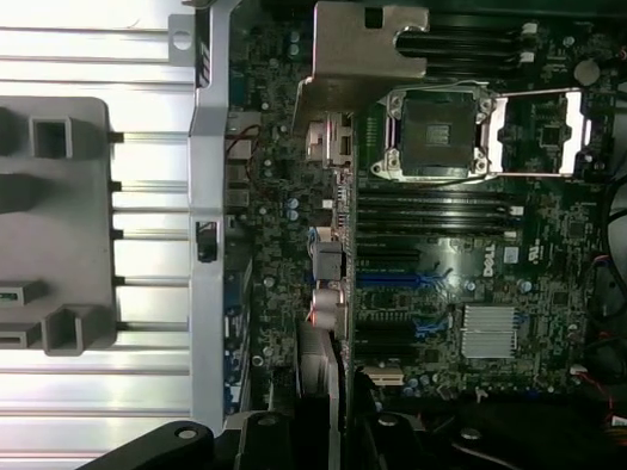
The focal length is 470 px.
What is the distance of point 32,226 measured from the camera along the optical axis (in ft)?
1.230

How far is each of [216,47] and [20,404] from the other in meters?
0.364

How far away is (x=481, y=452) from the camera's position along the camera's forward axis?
9.4 centimetres

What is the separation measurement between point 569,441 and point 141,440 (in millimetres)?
336

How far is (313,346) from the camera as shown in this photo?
143 mm

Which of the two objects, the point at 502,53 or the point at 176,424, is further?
the point at 502,53

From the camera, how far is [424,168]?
0.374m

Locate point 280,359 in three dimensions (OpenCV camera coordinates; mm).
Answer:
(-28, 104, 389)

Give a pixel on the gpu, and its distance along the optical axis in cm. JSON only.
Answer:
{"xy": [323, 356], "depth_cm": 13.8}

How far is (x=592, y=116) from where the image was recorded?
37.8cm

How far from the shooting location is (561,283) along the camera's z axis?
0.395 m

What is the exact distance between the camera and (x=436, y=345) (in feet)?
1.294

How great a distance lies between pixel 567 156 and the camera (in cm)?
33.4

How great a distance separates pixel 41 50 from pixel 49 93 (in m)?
0.033

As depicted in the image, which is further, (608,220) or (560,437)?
(608,220)

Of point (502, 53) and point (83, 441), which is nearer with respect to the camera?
point (502, 53)

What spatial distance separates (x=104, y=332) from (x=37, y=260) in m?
0.081

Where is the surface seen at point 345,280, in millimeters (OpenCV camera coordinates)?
(9, 14, 139)
